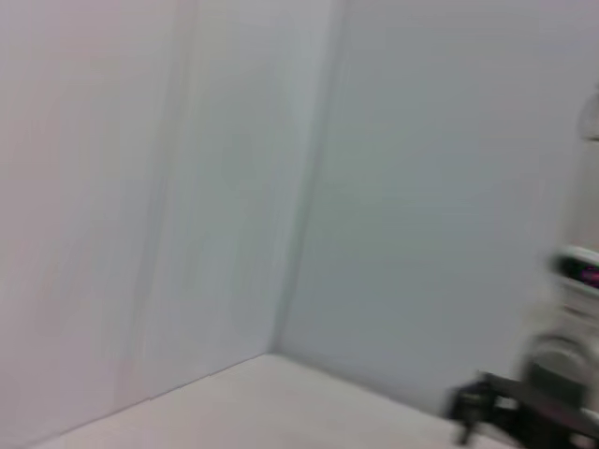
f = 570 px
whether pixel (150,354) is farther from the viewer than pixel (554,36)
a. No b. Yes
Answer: a
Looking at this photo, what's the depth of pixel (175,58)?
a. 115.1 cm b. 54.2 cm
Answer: b
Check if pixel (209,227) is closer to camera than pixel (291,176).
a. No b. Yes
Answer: b
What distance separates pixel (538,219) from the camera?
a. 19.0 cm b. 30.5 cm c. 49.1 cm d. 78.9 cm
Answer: d
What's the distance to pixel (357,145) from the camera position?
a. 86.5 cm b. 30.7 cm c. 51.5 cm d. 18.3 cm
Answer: a
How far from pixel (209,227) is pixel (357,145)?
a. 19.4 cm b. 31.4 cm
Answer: b
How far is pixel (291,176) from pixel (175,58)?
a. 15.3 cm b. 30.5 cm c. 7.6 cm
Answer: b
